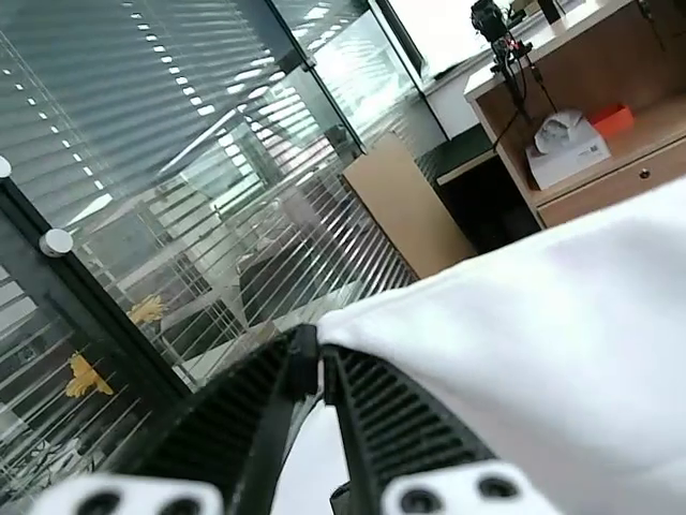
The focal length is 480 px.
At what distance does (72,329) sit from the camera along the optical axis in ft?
2.287

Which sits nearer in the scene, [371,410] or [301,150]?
[371,410]

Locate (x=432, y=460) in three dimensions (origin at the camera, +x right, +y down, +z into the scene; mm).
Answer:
(15, 35, 83)

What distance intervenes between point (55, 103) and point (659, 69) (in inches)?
77.65

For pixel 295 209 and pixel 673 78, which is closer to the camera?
pixel 295 209

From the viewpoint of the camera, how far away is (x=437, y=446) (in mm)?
86

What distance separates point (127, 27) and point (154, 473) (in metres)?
1.224

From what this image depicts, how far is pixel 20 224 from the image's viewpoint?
2.255 ft

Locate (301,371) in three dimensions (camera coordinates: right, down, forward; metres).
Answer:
(-0.010, 0.028, 0.118)

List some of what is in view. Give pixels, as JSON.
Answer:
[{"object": "shirt", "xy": [513, 354]}]

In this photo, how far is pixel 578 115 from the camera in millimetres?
1765

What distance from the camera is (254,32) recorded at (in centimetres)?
156.2

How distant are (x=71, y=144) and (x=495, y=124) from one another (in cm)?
165.2

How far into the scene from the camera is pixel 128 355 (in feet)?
2.439

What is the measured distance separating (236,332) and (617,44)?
5.752ft

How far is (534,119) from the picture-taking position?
6.583 feet

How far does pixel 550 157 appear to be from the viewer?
1816 millimetres

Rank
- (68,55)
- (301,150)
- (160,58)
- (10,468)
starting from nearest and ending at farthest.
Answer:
(10,468)
(68,55)
(160,58)
(301,150)
